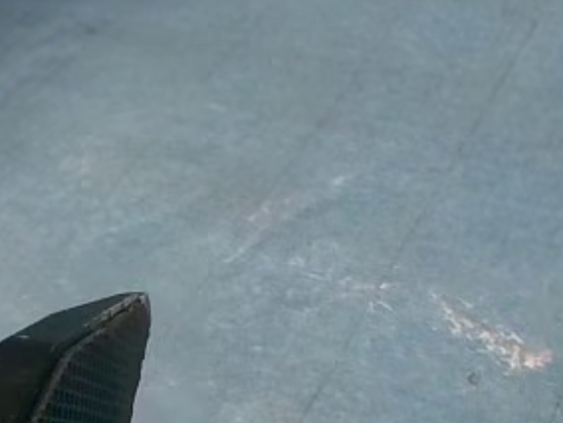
Work out whether the spot at [411, 159] or the spot at [443, 12] is the more distant one. Reply in plain English.

For the spot at [411, 159] versus the spot at [443, 12], the deeper object is the spot at [443, 12].

Distance between the spot at [411, 159] and the spot at [226, 302] please
Reply in plain English.

The real-world distance between the spot at [411, 159] and the spot at [226, 302] is approximately 50 millimetres.

checking depth order, the spot at [421, 167] or the spot at [560, 406] nearer the camera? Reply in plain English.

Out of the spot at [421, 167] and the spot at [560, 406], closest to the camera is the spot at [560, 406].

distance camera the spot at [226, 302]
Reply in plain English.

Relative to the camera, the spot at [226, 302] sits at a depth of 152 millimetres.

Estimate the real-world distance between the spot at [6, 209] and the spot at [443, 12]. Reply in plain English.

The distance separating the spot at [6, 209] and the spot at [443, 12] is roughly 117 millimetres.

Taking depth into account, what's the distance between the spot at [560, 406] and the spot at [490, 155]? Reply in plain English.

A string stretched from the spot at [560, 406] to the spot at [490, 155] would measure 58 millimetres.

